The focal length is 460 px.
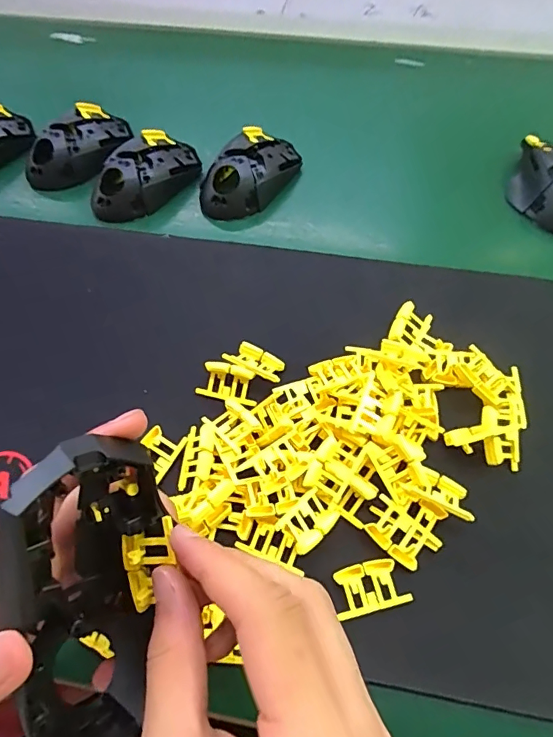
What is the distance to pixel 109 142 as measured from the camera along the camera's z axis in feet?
1.521

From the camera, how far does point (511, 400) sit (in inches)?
12.80

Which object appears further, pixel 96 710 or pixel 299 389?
pixel 299 389

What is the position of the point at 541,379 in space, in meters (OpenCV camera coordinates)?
(0.189, 0.009, 0.339)

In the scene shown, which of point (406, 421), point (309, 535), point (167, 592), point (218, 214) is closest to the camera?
point (167, 592)

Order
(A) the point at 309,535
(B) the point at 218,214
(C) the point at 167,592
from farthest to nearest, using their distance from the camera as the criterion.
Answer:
1. (B) the point at 218,214
2. (A) the point at 309,535
3. (C) the point at 167,592

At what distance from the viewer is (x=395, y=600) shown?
26.9cm

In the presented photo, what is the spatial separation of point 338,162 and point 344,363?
1.759ft

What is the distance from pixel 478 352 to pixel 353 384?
96 mm

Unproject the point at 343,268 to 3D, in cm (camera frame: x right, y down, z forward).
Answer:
(5.8, -8.7, 40.7)

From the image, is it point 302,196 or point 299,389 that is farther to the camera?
point 302,196

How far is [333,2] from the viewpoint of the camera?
807 mm

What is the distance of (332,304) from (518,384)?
0.559 feet

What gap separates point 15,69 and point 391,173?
566 millimetres

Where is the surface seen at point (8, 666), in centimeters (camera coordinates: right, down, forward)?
(-8.0, 8.9, 13.4)

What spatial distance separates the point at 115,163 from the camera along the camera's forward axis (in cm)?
42.4

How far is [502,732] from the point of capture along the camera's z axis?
24.7 cm

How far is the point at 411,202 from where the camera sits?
31.46 inches

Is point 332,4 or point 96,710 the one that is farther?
point 332,4

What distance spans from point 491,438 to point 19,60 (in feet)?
2.398

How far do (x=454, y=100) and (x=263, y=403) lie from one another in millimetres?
589

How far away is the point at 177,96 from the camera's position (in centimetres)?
70.7

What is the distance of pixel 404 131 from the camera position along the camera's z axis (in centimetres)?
70.0
